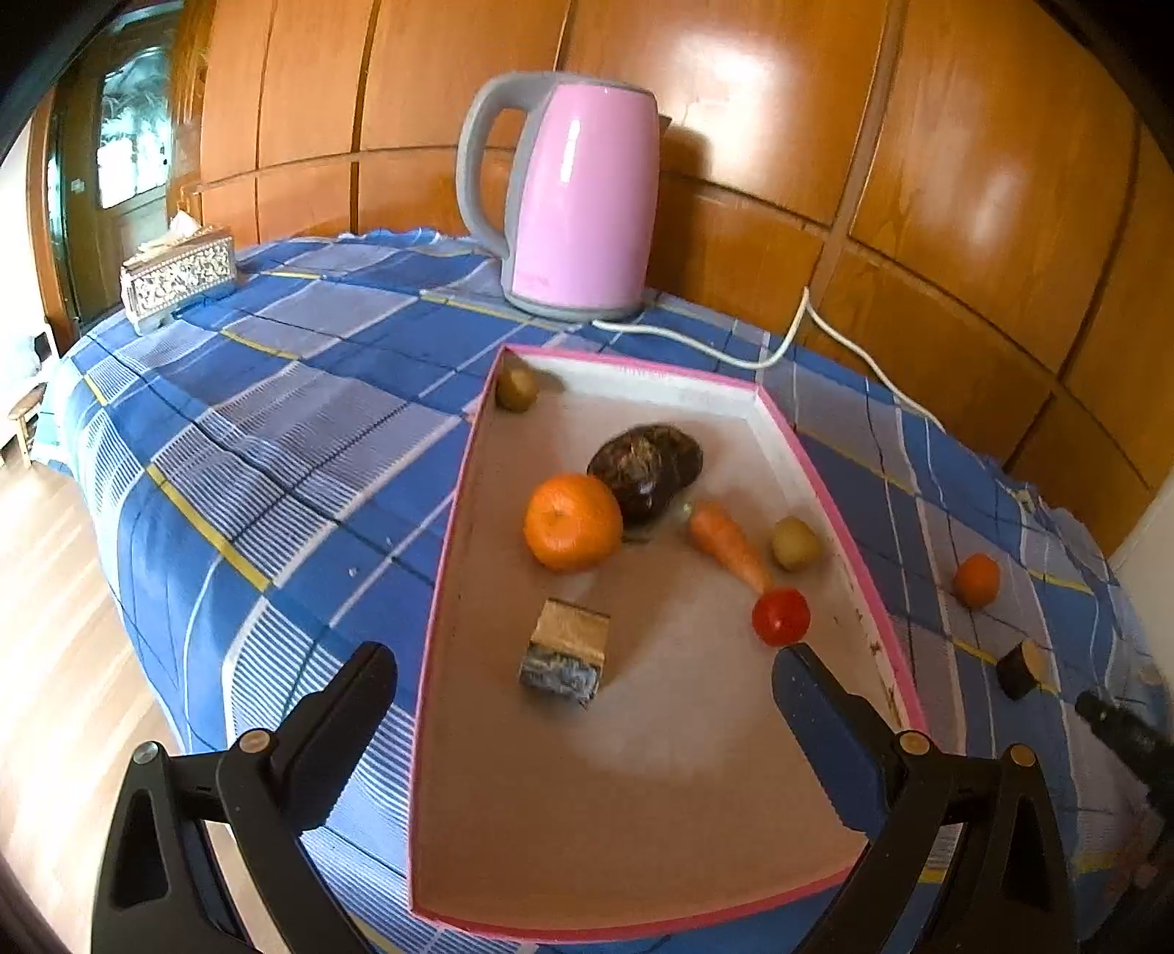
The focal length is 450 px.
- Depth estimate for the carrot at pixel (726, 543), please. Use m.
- About 0.205 metres.
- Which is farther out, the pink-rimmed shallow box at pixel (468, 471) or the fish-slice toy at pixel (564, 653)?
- The pink-rimmed shallow box.
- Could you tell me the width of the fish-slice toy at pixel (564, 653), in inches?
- About 1.0 inches.
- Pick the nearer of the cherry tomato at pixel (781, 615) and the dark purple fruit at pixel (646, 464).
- The cherry tomato.
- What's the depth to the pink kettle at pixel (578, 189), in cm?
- About 31.5 centimetres.
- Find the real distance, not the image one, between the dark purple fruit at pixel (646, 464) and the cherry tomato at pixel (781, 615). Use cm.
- About 9.1 centimetres.
